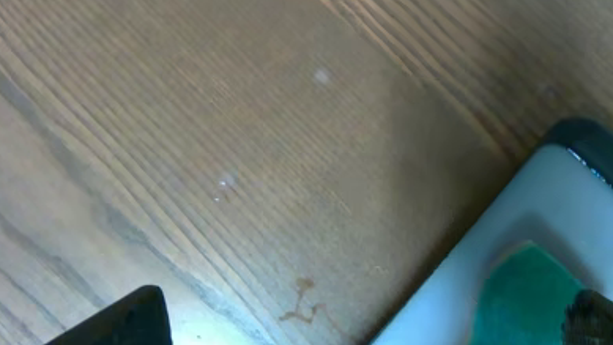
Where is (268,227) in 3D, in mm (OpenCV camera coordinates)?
(-22, 34, 327)

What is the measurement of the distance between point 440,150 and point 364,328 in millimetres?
122

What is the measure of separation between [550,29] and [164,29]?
270 millimetres

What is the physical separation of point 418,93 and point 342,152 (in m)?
0.065

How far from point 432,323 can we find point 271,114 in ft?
0.543

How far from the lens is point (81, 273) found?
32.7 centimetres

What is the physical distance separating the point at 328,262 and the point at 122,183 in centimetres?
13.8

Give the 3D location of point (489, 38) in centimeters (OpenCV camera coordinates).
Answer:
(12.9, -9.4, 34.3)

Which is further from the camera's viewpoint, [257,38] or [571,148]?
[257,38]

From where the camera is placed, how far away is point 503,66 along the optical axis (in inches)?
13.35

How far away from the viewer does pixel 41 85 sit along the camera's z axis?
35.0 centimetres

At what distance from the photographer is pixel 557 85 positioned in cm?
33.5

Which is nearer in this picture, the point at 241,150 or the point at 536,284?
the point at 536,284

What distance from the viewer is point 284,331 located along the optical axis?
316 millimetres

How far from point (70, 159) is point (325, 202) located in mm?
162

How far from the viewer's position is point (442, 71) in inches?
13.39

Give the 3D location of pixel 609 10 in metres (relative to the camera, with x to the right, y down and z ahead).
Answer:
(0.221, -0.118, 0.343)

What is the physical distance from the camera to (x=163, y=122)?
34.2cm

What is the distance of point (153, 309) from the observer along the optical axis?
0.097 metres

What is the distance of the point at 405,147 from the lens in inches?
13.08
